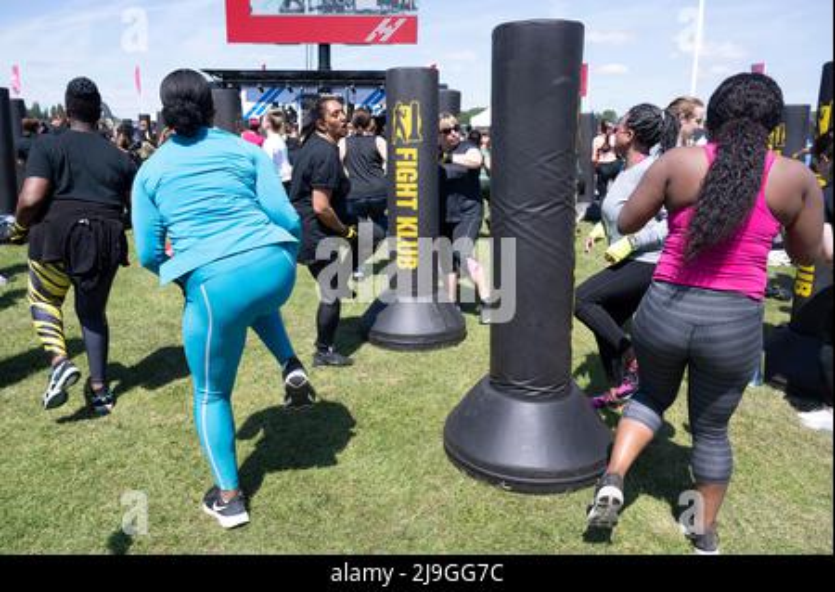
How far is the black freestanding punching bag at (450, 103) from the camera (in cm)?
861.7
